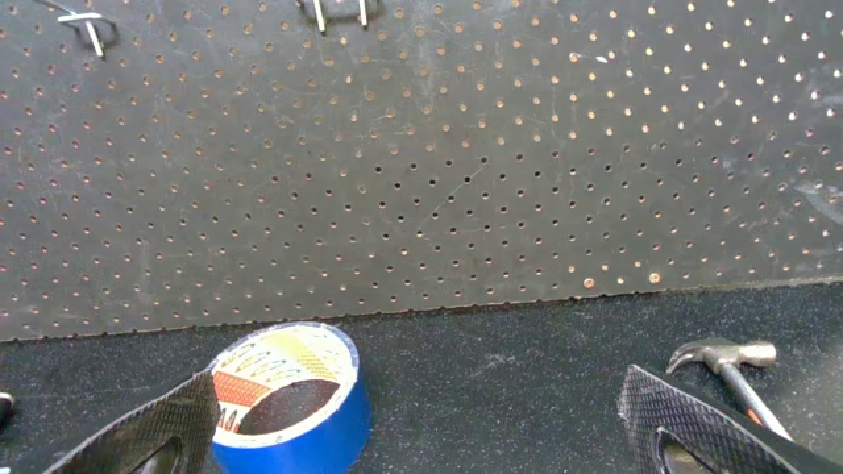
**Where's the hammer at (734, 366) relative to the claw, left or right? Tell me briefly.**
Hmm, right.

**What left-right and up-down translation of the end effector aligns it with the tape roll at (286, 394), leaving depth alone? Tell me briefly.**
Just 9.2 centimeters to the left and 15.5 centimeters down.

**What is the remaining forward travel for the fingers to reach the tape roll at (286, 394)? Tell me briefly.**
About 13.2 centimeters, forward only.

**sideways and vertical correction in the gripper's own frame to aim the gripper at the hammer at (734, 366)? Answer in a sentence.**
In the gripper's own frame, pointing the fingers straight at the hammer at (734, 366) calls for a shift of 19.1 centimeters to the right and 11.8 centimeters down.

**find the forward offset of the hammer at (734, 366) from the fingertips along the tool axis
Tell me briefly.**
Looks like 12.5 centimeters.

